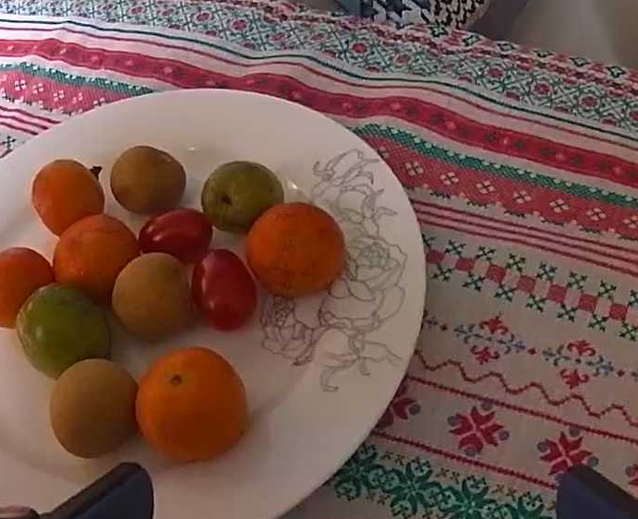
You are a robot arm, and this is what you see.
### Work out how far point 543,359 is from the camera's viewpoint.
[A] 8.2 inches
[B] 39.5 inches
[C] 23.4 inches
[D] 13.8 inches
A

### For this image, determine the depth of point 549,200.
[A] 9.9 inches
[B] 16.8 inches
A

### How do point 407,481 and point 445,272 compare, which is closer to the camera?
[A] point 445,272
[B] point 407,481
B

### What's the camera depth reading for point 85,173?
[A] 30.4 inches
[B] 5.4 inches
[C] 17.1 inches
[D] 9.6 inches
D

